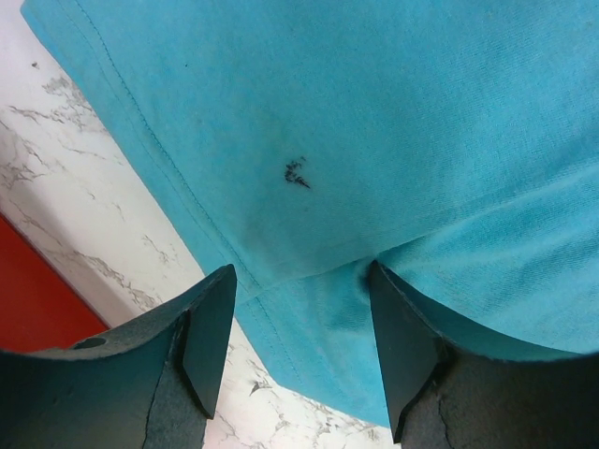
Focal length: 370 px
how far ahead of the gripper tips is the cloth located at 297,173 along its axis Looks like 25 millimeters.
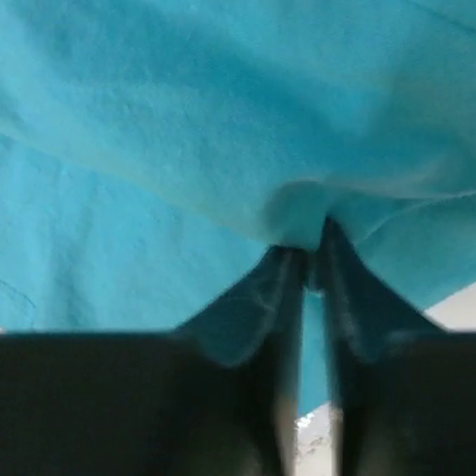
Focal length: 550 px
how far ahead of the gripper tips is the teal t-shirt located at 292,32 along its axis Looks like 8 millimeters.
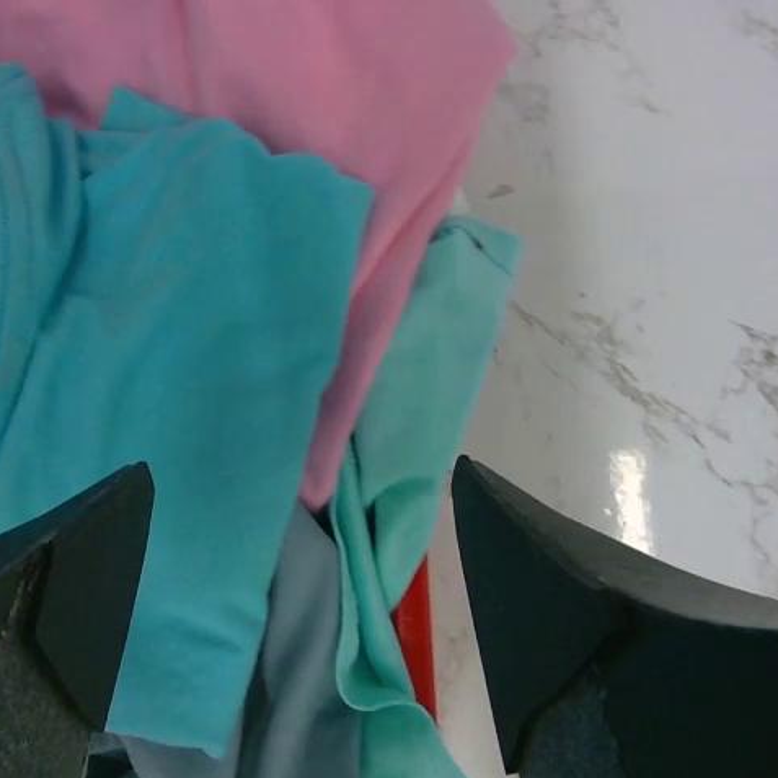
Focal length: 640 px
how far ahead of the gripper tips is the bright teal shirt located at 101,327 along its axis Looks like 64 millimeters.
